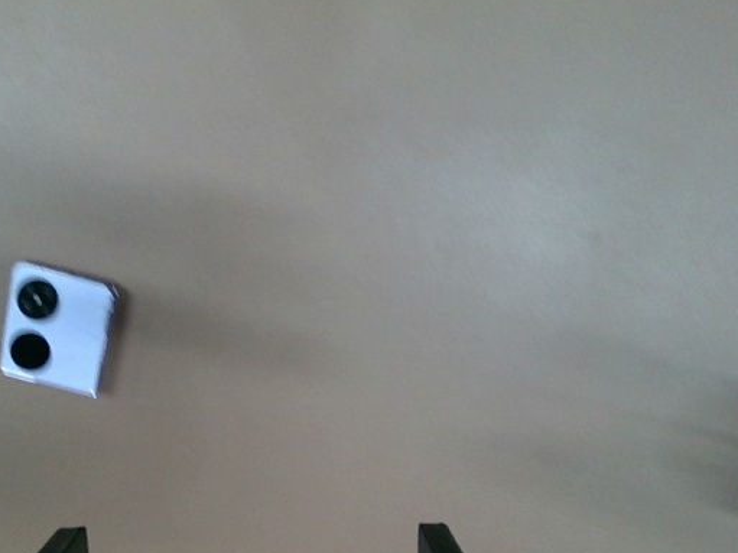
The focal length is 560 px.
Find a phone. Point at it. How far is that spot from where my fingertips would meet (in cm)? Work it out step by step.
Where the fingertips would meet: at (254, 534), depth ≈ 16.4 cm
Phone: at (58, 331), depth ≈ 39.9 cm
Forward = object depth - fingertip depth = 39.9 - 16.4 = 23.5 cm
Right of the fingertips ≈ -15.6 cm
Down from the fingertips ≈ -6.0 cm
Distance = √(forward² + right² + down²) = √(23.5² + (-15.6)² + (-6.0)²) = 28.8 cm
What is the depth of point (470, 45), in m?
0.359
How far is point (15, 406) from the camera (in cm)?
43.3
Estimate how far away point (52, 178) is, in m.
0.394
